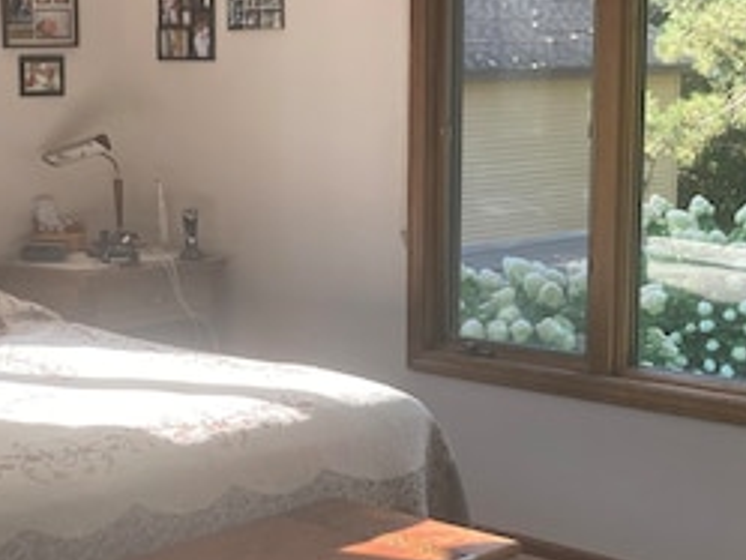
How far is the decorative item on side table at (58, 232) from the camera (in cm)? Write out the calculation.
Endpoints: (21, 244), (88, 244)
Actual size ≈ 21.9 cm
Apparent size = 88 − 21 = 67 px
Focal length ≈ 1550 px
Depth = focal length × actual size ÷ apparent size = 1550 × 21.9 ÷ 67 = 506.6 cm
